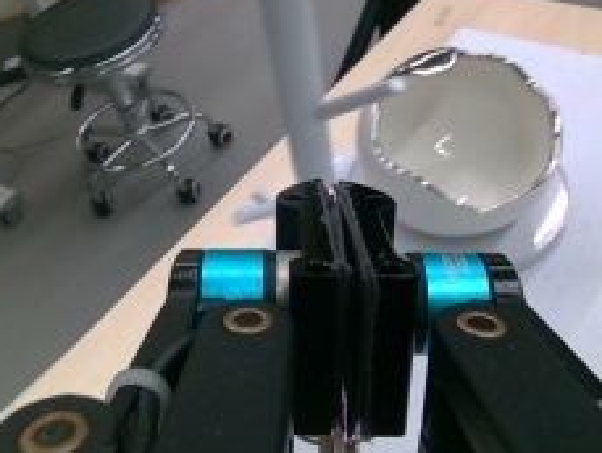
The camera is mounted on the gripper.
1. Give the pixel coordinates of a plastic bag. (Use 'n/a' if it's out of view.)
n/a
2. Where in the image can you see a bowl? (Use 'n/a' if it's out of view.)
(461, 135)
